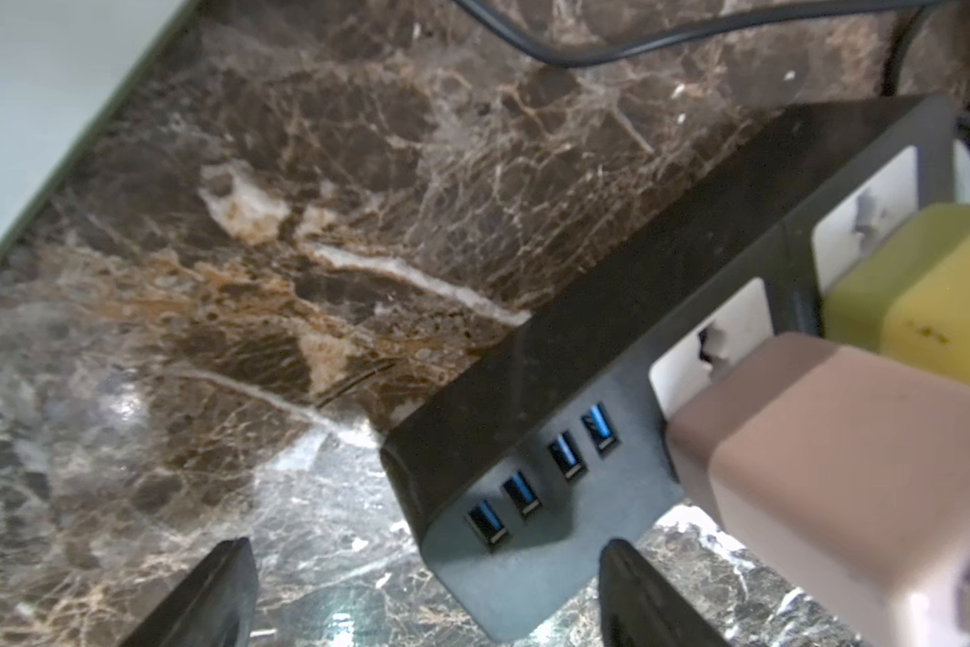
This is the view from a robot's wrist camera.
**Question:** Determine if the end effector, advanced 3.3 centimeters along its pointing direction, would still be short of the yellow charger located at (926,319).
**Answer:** No.

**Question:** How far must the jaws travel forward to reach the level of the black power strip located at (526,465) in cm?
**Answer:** 0.6

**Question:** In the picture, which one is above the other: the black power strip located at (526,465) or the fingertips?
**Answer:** The black power strip located at (526,465).

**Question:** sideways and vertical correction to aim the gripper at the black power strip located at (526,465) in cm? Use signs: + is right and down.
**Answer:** 2.2, -2.0

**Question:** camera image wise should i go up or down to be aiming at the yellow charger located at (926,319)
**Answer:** up

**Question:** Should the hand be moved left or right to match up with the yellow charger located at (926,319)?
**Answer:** right

